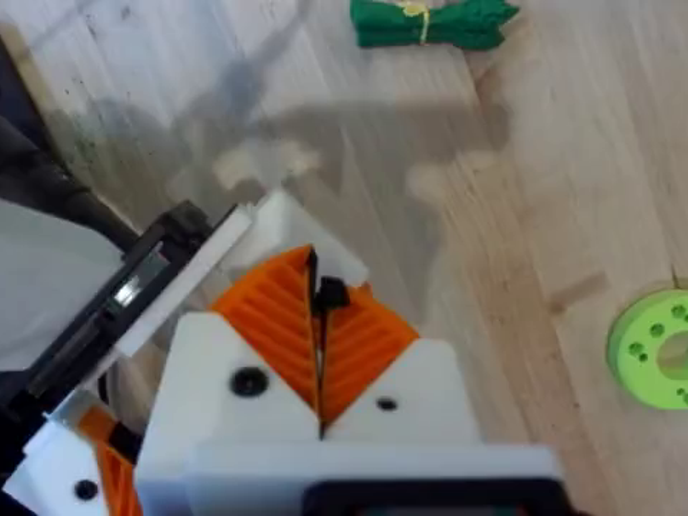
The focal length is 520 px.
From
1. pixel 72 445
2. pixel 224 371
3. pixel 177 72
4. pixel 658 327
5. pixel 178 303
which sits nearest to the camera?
pixel 224 371

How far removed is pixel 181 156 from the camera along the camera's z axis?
36.8 cm

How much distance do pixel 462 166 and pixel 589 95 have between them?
0.095 metres

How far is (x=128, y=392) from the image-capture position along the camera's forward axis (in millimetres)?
412

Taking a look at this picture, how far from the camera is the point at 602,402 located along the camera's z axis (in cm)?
41.8

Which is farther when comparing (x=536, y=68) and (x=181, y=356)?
(x=536, y=68)

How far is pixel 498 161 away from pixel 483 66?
65 millimetres

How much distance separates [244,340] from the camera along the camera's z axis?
0.150 metres

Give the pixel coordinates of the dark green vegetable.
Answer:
[433, 22]

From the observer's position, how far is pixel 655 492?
0.438 m

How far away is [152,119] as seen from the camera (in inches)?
14.23

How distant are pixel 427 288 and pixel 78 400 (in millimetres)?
249

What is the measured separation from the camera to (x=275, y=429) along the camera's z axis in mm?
124

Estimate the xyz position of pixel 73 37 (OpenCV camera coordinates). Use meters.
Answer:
(-0.186, -0.152, 0.347)

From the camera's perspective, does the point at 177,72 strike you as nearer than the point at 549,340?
Yes

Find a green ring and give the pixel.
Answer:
(680, 349)

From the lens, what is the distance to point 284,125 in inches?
14.33

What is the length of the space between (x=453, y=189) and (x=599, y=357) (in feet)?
0.564

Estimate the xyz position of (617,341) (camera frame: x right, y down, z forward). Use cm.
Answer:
(19.7, 6.1, 39.4)
